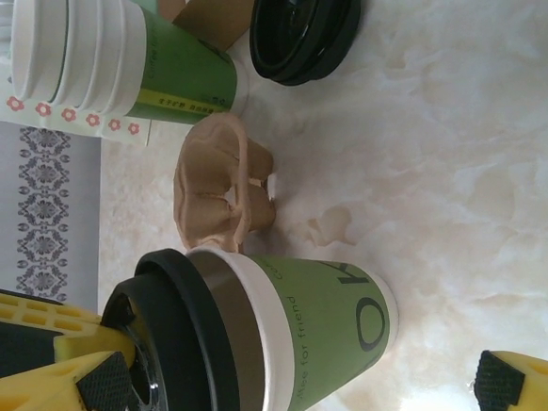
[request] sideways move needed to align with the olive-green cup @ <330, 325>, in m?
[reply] right: 0.012
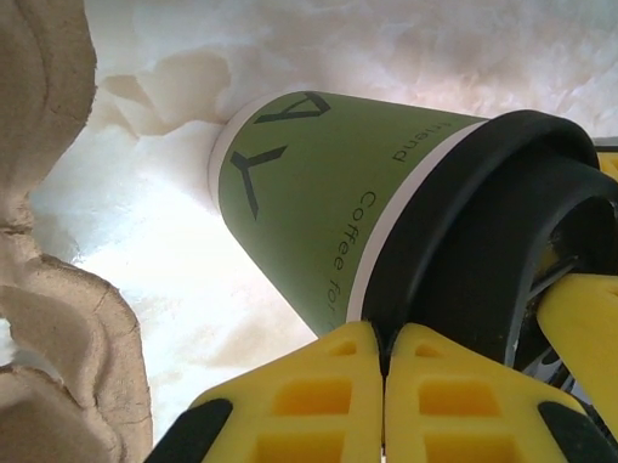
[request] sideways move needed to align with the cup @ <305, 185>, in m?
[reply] left: 0.020
